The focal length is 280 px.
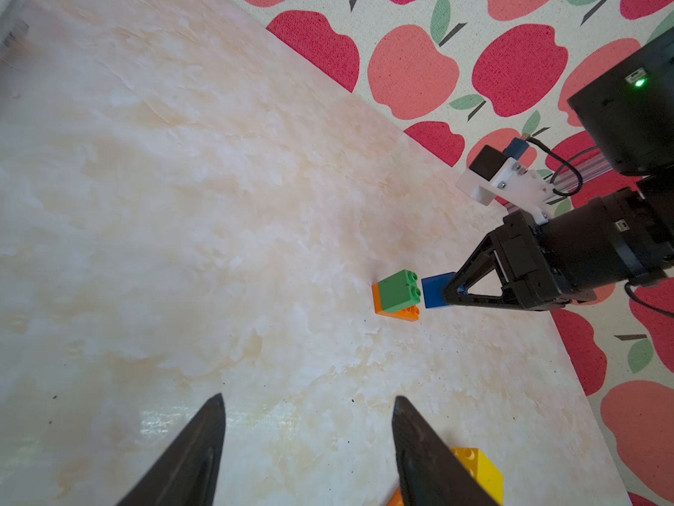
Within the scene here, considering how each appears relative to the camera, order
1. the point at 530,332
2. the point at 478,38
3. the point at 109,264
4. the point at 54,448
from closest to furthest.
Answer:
the point at 54,448
the point at 109,264
the point at 478,38
the point at 530,332

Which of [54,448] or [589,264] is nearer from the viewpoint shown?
[54,448]

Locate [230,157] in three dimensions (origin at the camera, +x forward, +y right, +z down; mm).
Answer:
(271, -107, -90)

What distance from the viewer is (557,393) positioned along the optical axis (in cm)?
54.7

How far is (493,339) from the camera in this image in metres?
0.47

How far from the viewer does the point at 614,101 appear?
6.33 inches

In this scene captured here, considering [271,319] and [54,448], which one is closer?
[54,448]

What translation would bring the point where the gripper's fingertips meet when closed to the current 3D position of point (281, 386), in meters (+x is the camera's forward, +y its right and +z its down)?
(0.120, -0.034, 0.047)

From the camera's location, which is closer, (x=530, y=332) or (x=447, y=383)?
(x=447, y=383)

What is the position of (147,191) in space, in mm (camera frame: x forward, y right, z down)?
(203, -147, -44)

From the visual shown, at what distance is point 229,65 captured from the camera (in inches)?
12.77

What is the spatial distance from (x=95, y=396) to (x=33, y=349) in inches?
1.53

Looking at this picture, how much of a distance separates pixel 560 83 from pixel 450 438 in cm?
65.5

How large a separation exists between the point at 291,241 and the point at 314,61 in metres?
0.37

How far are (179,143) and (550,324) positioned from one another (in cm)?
78.3

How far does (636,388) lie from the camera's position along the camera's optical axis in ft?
2.08

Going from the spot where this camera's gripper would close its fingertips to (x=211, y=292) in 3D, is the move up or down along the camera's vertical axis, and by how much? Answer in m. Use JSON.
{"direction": "up", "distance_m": 0.020}

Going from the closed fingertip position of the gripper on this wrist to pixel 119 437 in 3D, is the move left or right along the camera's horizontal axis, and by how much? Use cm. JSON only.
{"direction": "left", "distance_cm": 10.8}

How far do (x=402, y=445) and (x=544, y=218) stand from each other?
0.22 metres

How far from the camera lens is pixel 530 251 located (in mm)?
211

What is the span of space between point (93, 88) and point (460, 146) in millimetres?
701

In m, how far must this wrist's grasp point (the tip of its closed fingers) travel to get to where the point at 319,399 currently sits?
0.15

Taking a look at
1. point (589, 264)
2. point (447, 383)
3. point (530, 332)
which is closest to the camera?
point (589, 264)

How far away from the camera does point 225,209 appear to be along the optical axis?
0.24 meters

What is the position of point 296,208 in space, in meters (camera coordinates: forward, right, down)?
(0.304, -0.045, -0.046)

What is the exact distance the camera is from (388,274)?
1.189 feet

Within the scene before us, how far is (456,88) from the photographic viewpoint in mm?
582
